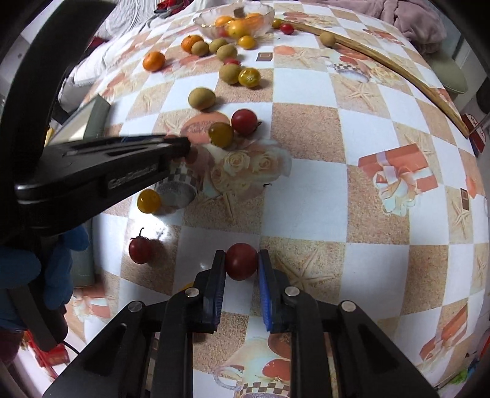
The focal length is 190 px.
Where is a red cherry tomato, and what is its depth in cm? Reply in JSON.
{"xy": [241, 260], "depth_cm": 10.4}
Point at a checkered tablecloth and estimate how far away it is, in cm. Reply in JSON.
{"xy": [306, 190], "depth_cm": 13.7}
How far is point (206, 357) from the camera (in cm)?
11.8
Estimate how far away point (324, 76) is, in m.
0.16
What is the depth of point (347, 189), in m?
0.13
